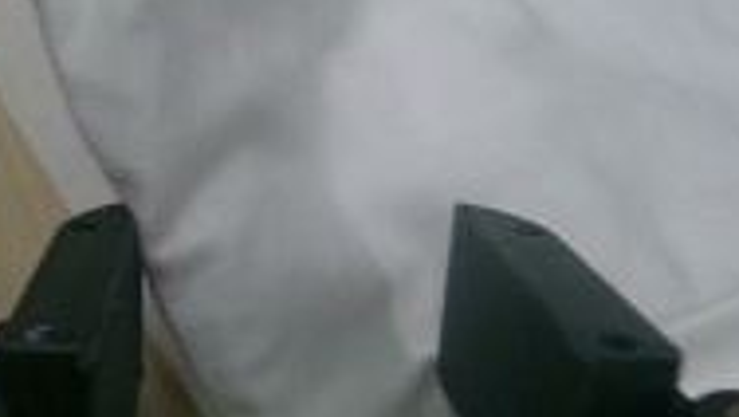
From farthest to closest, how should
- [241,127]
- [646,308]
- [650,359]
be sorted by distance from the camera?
[646,308] → [241,127] → [650,359]

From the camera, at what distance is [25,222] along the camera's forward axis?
0.113m

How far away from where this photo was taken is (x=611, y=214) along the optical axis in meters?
0.135

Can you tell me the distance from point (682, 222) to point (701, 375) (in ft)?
0.104

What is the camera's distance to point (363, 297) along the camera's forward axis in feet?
0.326

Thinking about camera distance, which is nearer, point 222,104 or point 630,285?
point 222,104

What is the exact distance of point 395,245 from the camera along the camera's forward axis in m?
0.107

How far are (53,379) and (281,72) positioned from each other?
0.050 meters

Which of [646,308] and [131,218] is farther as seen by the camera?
[646,308]

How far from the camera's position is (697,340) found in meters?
0.115

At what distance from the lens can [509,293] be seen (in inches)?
3.36

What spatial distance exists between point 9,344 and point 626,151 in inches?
4.34

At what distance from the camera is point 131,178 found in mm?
85

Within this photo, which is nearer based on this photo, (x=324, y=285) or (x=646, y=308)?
(x=324, y=285)

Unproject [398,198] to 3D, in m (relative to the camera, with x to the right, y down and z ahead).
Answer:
(0.003, -0.001, 0.112)

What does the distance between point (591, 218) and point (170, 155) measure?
6.6 cm

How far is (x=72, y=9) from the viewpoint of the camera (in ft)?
0.266

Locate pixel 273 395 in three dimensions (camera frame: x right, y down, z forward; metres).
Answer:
(-0.010, 0.020, 0.089)

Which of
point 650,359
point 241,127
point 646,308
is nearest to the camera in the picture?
point 650,359

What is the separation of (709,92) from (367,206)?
0.259 feet

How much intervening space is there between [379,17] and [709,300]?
6.1 cm

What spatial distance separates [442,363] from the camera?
99mm

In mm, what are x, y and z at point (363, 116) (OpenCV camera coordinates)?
(-1, -13, 119)
